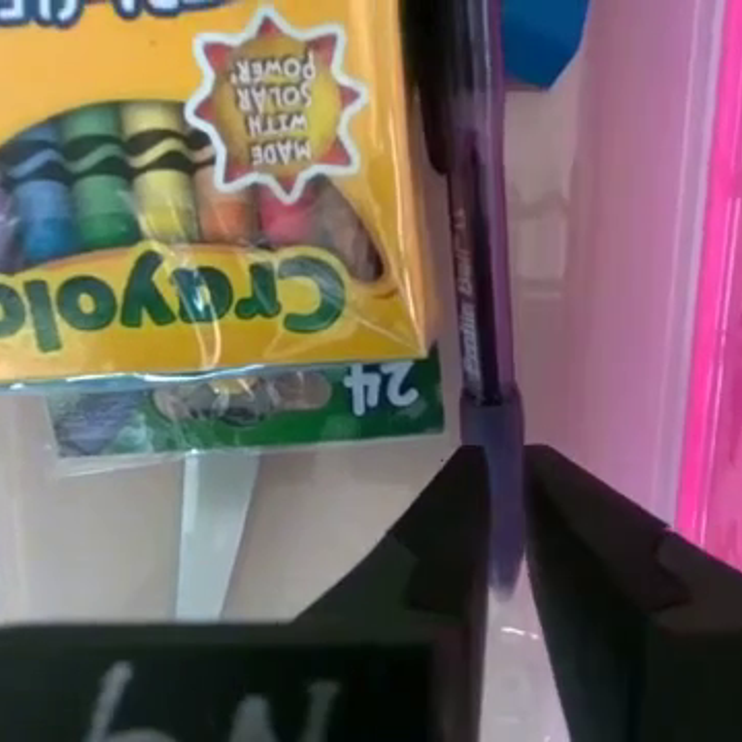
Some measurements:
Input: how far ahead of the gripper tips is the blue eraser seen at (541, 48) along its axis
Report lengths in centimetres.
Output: 2.7 centimetres
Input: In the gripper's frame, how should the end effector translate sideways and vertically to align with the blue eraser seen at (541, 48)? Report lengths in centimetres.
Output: right 0.6 centimetres and up 6.7 centimetres
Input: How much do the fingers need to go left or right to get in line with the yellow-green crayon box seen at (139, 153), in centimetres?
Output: left 4.8 centimetres
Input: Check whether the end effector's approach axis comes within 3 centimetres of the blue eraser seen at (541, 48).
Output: no
